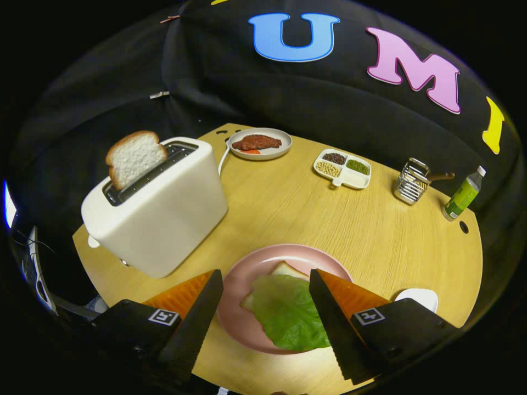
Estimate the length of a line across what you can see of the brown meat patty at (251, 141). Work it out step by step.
Actual size ≈ 15.2 cm
Opposite edges: (231, 144), (279, 139)
Apparent size = √((279 - 231)² + (144 - 139)²) = 48 px
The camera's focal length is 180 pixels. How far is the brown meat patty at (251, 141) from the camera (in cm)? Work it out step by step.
Depth = focal length · actual size / apparent size = 180 · 15.2 / 48 = 57.0 cm
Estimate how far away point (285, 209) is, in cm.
35.6
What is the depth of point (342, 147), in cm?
58.5
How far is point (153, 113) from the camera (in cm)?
61.7
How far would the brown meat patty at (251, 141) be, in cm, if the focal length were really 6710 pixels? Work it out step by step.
Depth = focal length · actual size / apparent size = 6710 · 15.2 / 48 = 2124.8 cm
